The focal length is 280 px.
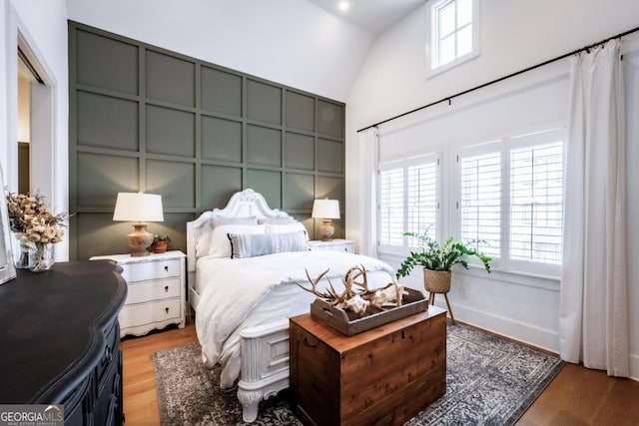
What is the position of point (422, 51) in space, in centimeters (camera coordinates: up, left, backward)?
(205, -131, -358)

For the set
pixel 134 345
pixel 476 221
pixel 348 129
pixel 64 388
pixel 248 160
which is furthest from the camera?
pixel 348 129

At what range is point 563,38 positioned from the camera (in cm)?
246

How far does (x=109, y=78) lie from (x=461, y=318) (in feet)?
15.2

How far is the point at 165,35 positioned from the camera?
3203 mm

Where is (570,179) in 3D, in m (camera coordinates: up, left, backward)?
(0.28, -2.06, -2.32)

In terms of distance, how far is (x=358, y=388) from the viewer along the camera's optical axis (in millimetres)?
1412

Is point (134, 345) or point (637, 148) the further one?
point (134, 345)

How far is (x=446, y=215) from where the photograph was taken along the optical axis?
130 inches

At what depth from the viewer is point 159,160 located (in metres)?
3.27

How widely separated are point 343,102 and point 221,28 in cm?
215

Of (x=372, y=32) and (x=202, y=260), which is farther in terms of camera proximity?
(x=372, y=32)

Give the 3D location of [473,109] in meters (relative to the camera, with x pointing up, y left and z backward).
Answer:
(1.13, -1.68, -3.07)

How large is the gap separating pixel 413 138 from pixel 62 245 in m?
3.95

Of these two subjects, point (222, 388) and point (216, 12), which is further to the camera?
point (216, 12)

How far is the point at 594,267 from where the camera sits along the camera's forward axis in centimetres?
218

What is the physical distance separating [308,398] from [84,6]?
13.1ft

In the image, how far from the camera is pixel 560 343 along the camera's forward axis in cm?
236

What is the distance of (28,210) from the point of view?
1282mm

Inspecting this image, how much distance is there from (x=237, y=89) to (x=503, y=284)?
390cm

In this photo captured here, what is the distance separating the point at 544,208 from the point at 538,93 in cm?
106

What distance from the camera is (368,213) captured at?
422cm

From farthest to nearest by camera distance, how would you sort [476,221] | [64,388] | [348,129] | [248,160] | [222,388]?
[348,129] → [248,160] → [476,221] → [222,388] → [64,388]
